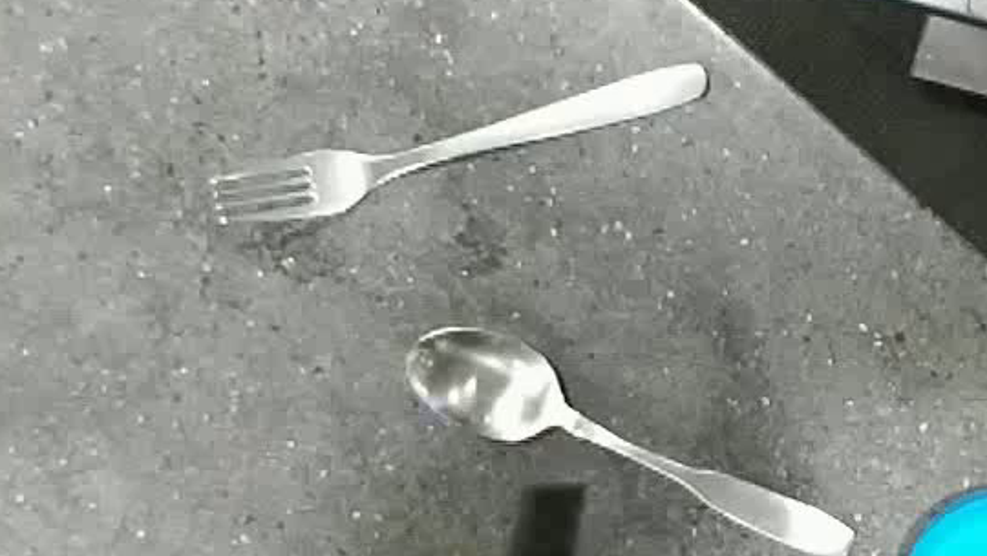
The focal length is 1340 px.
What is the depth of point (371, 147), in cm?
49.2
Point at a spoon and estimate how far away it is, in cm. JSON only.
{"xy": [483, 379], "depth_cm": 47.4}
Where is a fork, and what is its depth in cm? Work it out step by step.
Pixel: (304, 187)
Edge pixels: (215, 208), (704, 93)
Apparent size = sqrt((704 - 215)**2 + (208 - 93)**2) = 502 px
Actual size ~ 19.1 cm
Depth = focal length * actual size / apparent size = 1340 * 19.1 / 502 = 51.0 cm
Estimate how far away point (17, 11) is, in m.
0.516
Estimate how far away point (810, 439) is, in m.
0.466
